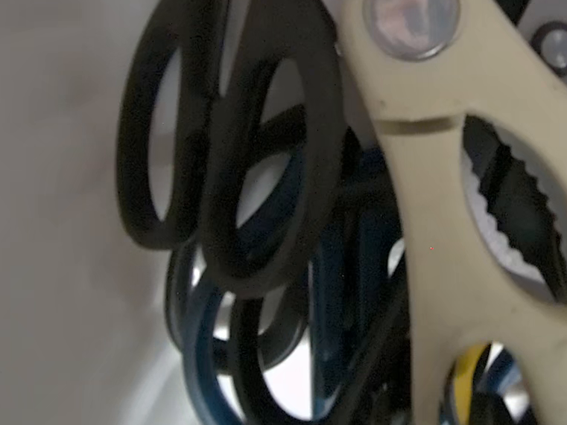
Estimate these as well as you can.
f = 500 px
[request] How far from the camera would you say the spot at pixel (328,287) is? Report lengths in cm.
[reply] Approximately 10.7 centimeters.
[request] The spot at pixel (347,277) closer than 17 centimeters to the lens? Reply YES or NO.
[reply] YES
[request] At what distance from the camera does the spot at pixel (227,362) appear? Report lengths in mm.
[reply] The depth is 121 millimeters.
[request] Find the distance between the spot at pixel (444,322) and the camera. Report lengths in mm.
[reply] I'd estimate 79 millimeters.
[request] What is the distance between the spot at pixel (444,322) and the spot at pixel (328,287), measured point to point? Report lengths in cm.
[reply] Just about 3.2 centimeters.
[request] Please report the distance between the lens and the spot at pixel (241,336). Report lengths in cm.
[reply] 11.8 centimeters from the camera.
